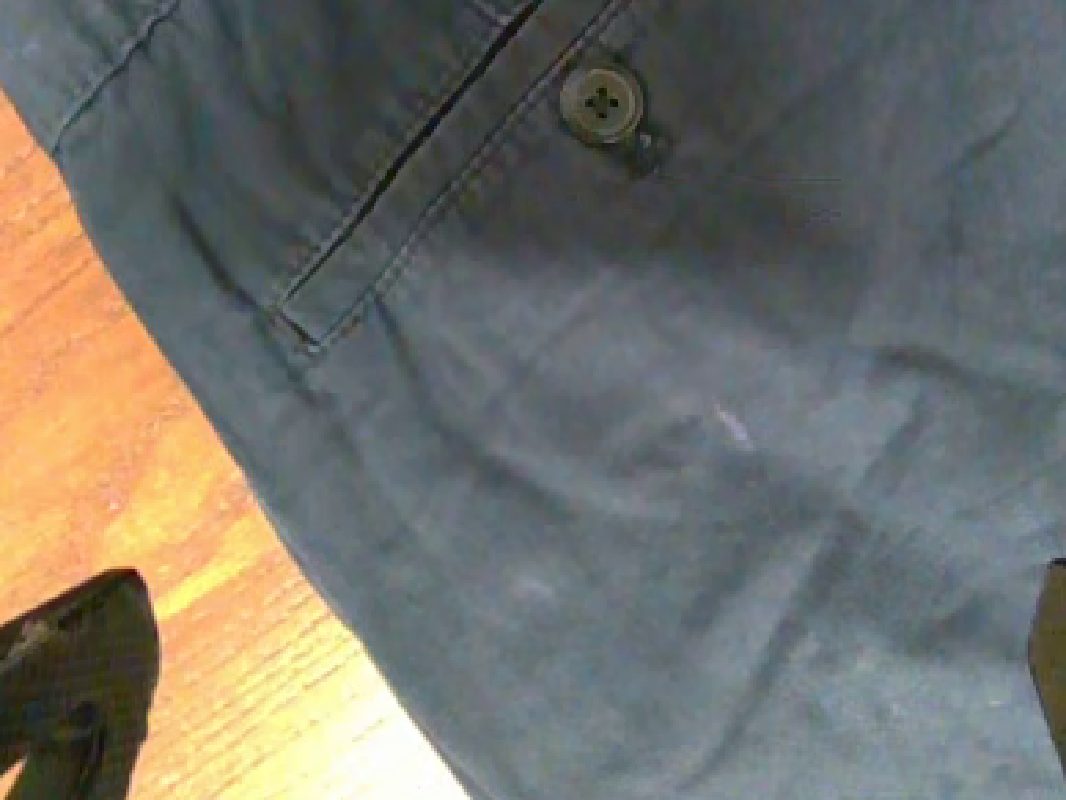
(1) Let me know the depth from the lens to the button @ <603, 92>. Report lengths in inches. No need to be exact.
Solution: 6
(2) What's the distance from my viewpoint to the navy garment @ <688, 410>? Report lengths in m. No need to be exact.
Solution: 0.17
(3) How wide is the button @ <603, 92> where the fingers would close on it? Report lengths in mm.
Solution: 15
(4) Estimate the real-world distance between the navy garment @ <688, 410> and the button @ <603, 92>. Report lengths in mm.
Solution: 61
